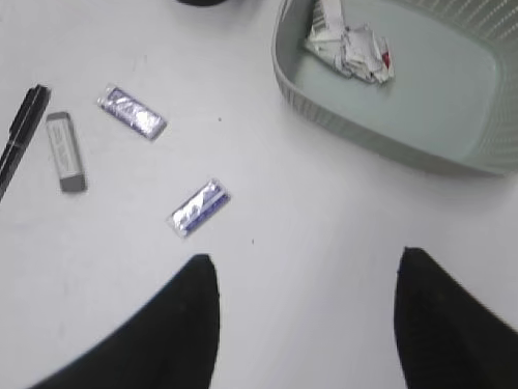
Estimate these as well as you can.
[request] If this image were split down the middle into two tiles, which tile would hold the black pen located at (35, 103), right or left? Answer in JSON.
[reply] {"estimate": "left"}
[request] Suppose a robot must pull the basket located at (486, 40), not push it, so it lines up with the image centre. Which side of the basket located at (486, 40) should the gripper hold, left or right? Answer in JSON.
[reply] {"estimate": "left"}
